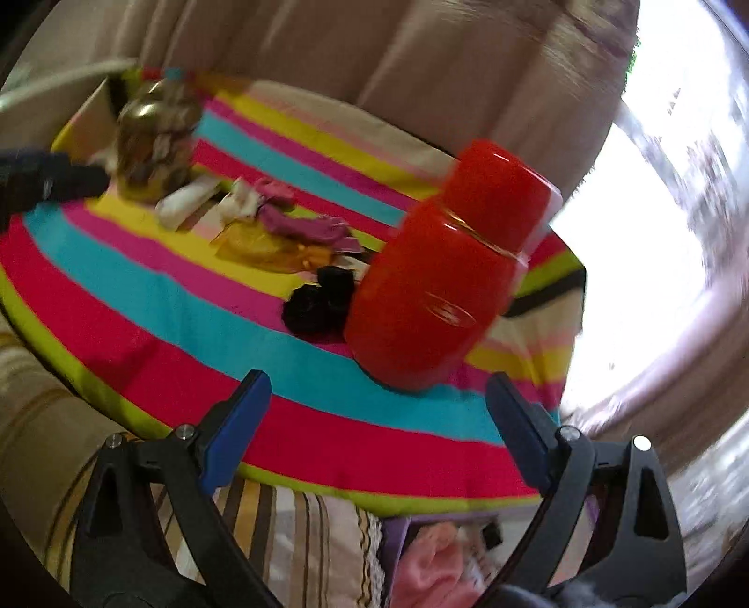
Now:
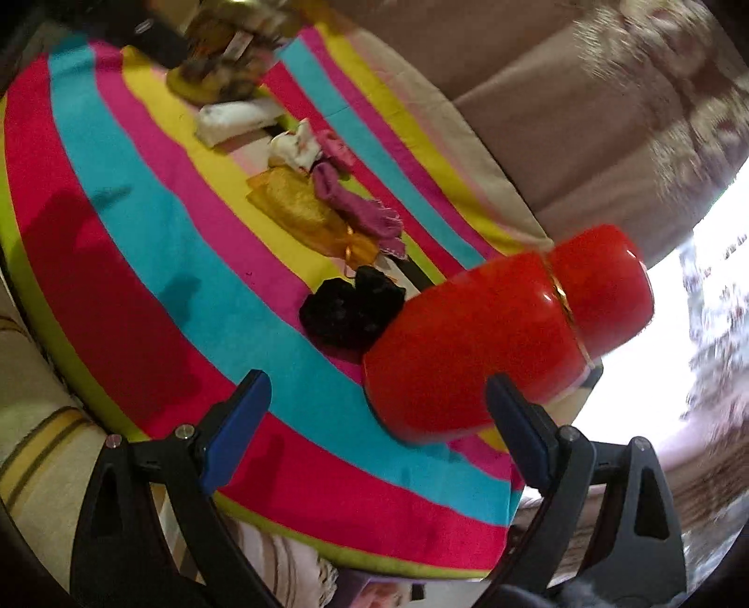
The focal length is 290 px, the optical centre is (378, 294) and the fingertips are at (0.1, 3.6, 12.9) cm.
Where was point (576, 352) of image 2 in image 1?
[497, 257]
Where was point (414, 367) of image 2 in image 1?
[381, 325]
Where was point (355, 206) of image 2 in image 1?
[299, 227]
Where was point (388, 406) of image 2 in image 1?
[376, 364]
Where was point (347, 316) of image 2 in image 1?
[317, 307]
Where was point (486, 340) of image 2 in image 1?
[424, 279]
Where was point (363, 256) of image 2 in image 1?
[320, 262]
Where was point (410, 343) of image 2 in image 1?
[370, 309]
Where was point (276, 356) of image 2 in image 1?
[273, 355]
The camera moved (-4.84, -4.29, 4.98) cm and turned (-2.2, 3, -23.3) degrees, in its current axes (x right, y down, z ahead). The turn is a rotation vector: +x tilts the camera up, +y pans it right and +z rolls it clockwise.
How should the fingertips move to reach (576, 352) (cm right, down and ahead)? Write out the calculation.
Same point in image 1: (497, 257)
Lens distortion: too large to triangulate
Depth by eye: about 14.9 cm
Right of the camera: about 12.5 cm
Down from the camera: about 3.7 cm
Offset = (right, down, depth) - fingertips = (12.5, 3.7, 14.9) - (0.1, 3.6, 12.9) = (12.4, 0.1, 2.0) cm
Between the fingers? no
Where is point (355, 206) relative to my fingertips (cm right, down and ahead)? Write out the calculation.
Same point in image 1: (299, 227)
Lens distortion: small
Without the rotation = (299, 227) rotated by (2.2, -3, 23.3) degrees = (318, 185)
Shift in x = 318 - 355 = -37 px
Pixels from centre = 318 - 378 = -60 px
Depth = (focal length * move right - pixels from centre * move ahead) / shift = (290 * (-4.84) - (-60) * 4.98) / (-37) = (-1403.6 - (-298.8)) / (-37) = -1104.8 / (-37) = 29.9 cm
Right of the camera: about -2.5 cm
Down from the camera: about -9.4 cm
Offset = (right, down, depth) - fingertips = (-2.5, -9.4, 29.9) - (0.1, 3.6, 12.9) = (-2.6, -13.0, 17.0) cm
Between the fingers? no
